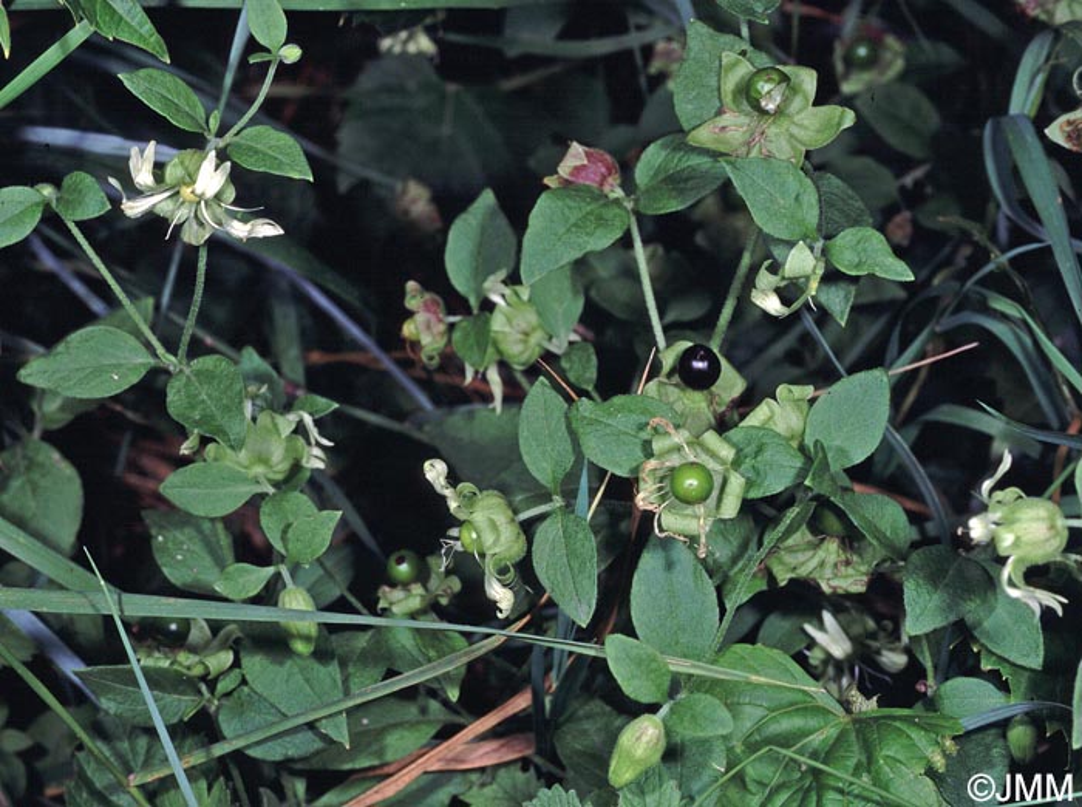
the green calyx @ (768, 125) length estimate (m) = 0.026
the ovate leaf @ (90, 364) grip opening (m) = 0.012
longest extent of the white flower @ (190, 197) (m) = 0.029
